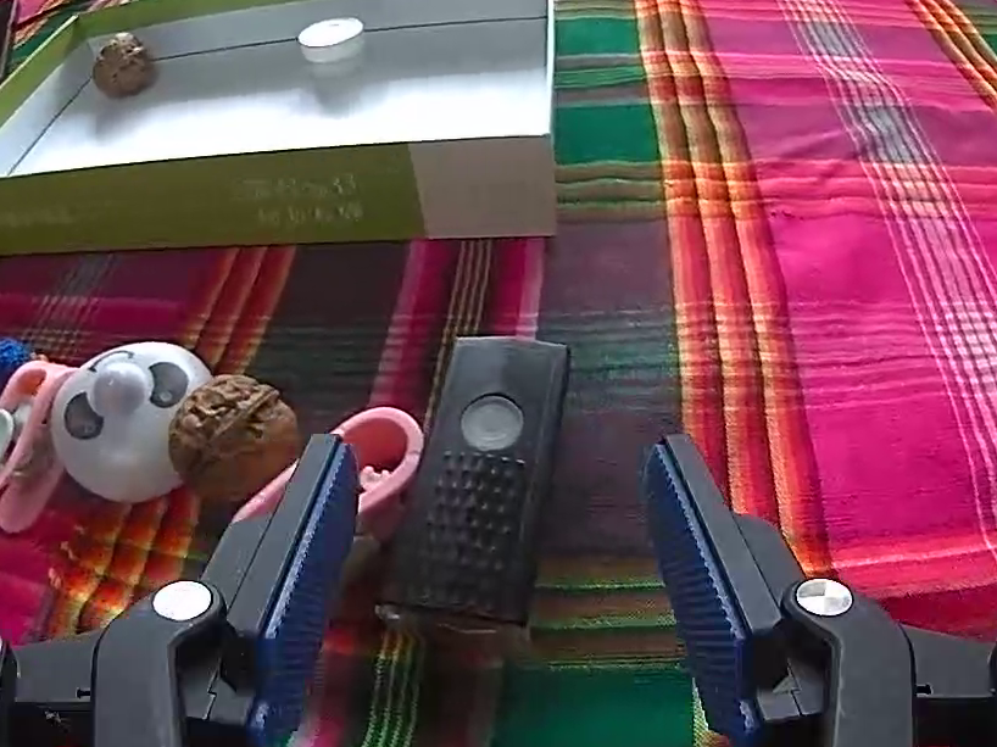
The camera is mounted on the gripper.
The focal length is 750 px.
[request] If the walnut located at (232, 430) were turned to face the black remote located at (469, 535), would it be facing to the left or right in the photo?
[reply] Right.
[request] As a shutter curtain closes across the frame starting from the left, which is hidden last, the black remote located at (469, 535) or the walnut located at (232, 430)?
[reply] The black remote.
